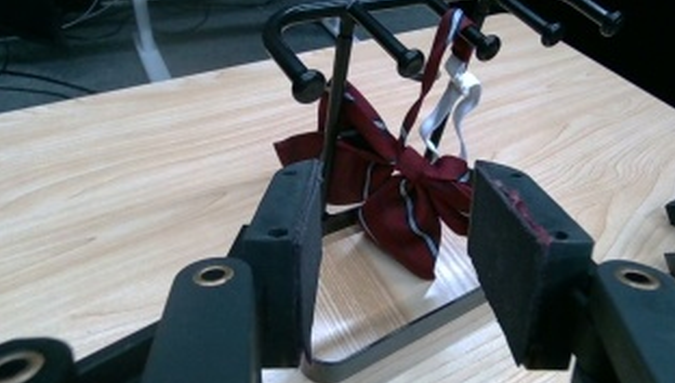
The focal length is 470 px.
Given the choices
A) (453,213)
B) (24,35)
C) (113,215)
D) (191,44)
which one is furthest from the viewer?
(191,44)

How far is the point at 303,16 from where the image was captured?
20.5 cm

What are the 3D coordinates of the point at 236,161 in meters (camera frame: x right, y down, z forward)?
(-0.086, -0.026, 0.409)

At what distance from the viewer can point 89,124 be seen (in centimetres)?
42.4

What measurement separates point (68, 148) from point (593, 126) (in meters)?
0.517

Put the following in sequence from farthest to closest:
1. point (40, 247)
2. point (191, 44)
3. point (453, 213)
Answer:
1. point (191, 44)
2. point (40, 247)
3. point (453, 213)

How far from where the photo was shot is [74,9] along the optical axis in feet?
5.841

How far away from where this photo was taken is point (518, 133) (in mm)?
477

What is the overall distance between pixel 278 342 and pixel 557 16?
4.503 feet

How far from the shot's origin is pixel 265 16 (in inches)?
76.71

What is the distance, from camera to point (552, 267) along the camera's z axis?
73 millimetres

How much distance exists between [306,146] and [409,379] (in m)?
0.159

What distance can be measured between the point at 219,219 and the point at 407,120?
0.582ft

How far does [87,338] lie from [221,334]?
0.278 m

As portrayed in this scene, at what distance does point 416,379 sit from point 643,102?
0.467m

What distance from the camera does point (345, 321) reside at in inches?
11.95

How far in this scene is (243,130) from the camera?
1.434 feet

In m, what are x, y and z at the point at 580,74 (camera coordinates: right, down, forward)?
(0.309, -0.148, 0.578)

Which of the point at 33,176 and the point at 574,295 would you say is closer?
the point at 574,295

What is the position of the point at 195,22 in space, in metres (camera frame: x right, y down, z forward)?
(-0.562, -0.673, 1.861)

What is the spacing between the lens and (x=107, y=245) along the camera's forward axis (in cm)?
33.7

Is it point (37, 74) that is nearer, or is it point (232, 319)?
point (232, 319)

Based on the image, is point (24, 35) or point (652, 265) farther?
point (24, 35)
